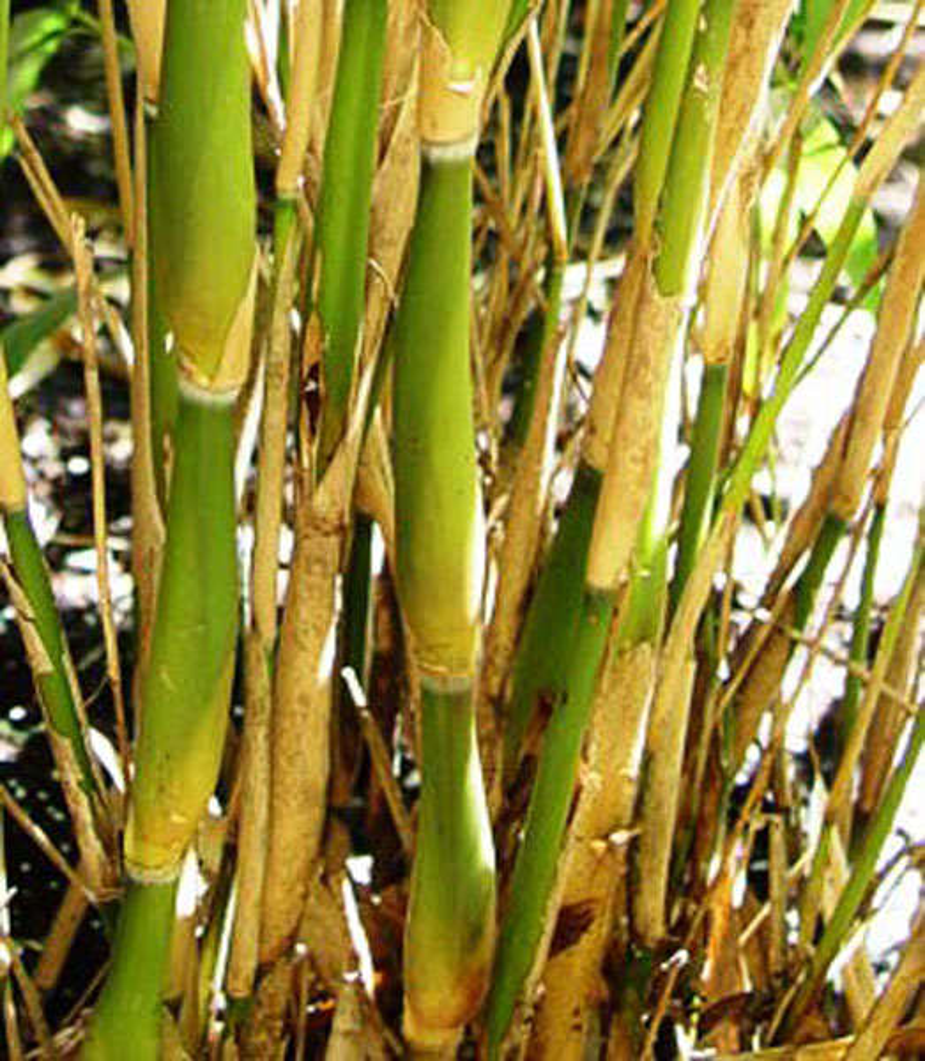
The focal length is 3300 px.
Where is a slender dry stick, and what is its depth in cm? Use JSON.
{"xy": [260, 628], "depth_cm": 116.3}
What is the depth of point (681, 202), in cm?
105.9
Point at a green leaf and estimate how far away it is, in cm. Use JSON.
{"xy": [835, 198], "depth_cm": 149.8}
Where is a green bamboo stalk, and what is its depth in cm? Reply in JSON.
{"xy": [444, 605], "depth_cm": 106.5}
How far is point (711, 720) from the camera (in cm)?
130.3
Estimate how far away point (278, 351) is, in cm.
113.6
